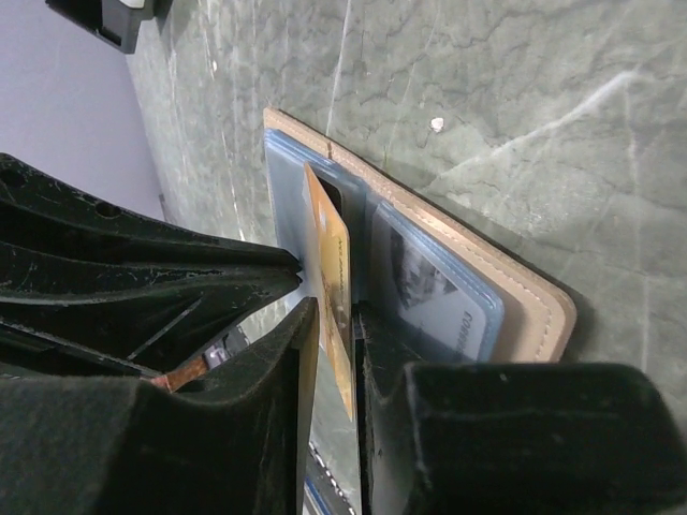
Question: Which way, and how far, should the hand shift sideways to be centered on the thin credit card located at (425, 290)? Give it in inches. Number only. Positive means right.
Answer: 1

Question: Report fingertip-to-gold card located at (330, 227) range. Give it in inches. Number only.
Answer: 1

